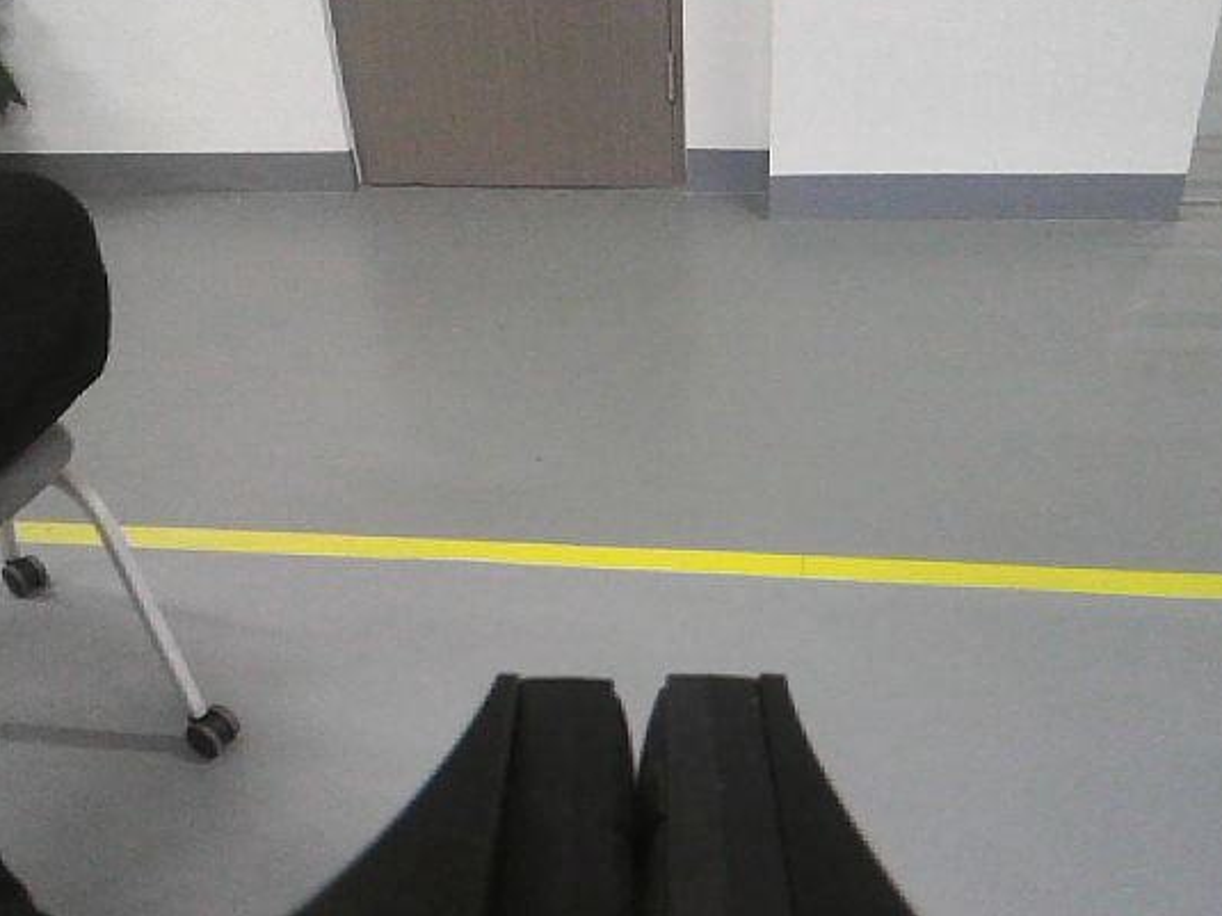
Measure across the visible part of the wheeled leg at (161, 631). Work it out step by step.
Real size: about 34.8 cm
Endpoints: (86, 485), (221, 749)
Size in the image = sqrt((221 - 86)^2 + (749 - 485)^2) = 297 px
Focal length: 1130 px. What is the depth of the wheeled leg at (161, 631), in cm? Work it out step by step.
Depth = focal length * real size / size in the image = 1130 * 34.8 / 297 = 132.4 cm
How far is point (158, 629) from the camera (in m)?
1.307
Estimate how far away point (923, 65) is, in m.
2.620
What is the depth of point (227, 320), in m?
2.498
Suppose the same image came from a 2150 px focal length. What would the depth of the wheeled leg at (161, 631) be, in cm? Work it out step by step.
Depth = focal length * real size / size in the image = 2150 * 34.8 / 297 = 251.9 cm
